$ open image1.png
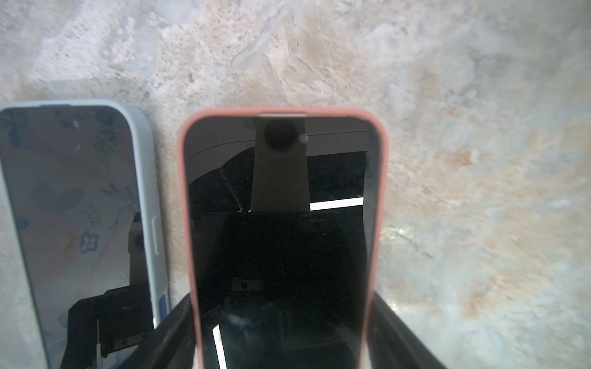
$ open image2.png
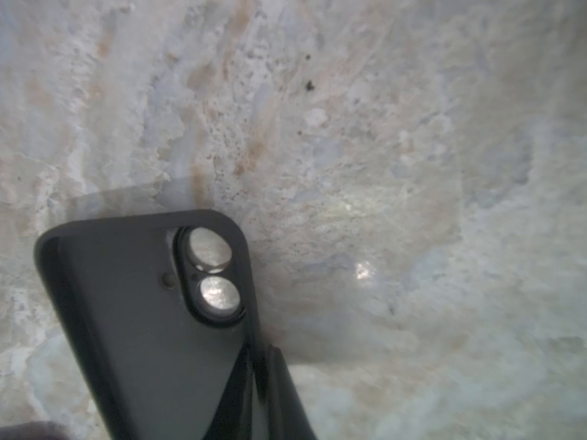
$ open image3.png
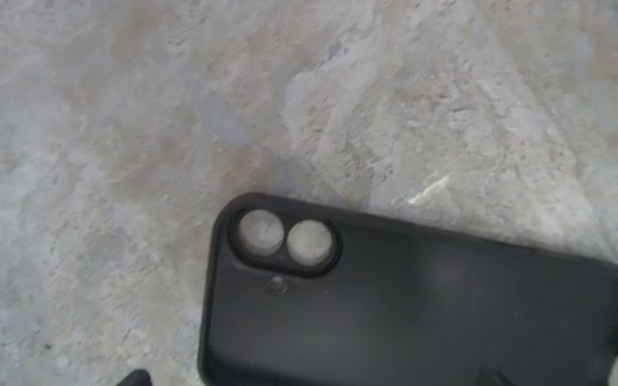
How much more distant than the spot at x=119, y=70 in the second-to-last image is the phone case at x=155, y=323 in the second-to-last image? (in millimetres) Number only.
25

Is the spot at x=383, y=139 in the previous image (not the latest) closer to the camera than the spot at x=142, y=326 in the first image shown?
yep

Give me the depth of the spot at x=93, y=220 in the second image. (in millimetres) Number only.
79

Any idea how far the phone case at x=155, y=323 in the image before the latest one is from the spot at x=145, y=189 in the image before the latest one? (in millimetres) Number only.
51

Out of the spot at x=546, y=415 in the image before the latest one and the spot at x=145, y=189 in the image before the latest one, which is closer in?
spot at x=145, y=189 in the image before the latest one

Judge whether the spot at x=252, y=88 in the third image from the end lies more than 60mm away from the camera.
yep

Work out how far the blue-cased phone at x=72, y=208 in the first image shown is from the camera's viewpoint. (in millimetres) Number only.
89

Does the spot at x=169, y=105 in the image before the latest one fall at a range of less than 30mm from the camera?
nope

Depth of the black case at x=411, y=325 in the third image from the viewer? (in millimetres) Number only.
128

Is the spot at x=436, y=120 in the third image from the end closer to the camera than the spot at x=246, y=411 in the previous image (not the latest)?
nope

